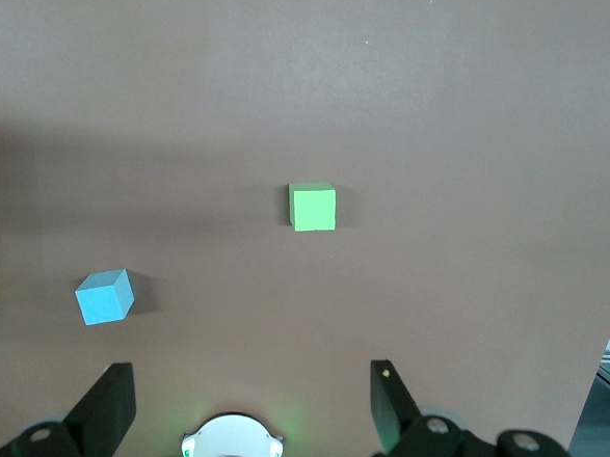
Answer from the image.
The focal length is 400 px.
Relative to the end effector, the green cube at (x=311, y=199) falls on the right.
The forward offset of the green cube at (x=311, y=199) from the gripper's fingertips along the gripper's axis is 41 centimeters.
